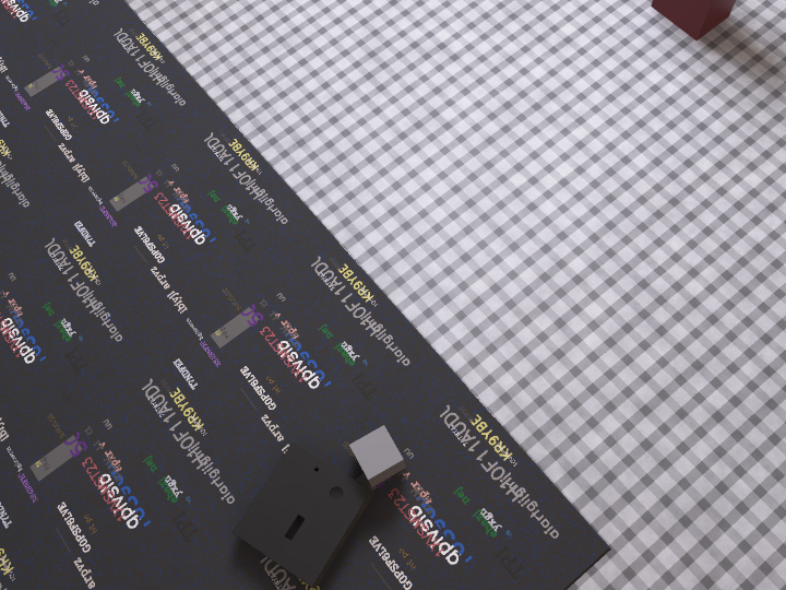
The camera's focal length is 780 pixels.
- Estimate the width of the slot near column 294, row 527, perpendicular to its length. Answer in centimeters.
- about 0.8 cm
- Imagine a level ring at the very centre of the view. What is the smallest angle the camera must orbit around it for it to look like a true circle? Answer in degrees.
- about 24°
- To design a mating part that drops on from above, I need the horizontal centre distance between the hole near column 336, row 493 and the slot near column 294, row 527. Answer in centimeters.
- about 4.6 cm
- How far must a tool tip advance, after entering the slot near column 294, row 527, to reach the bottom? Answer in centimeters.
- about 0.8 cm
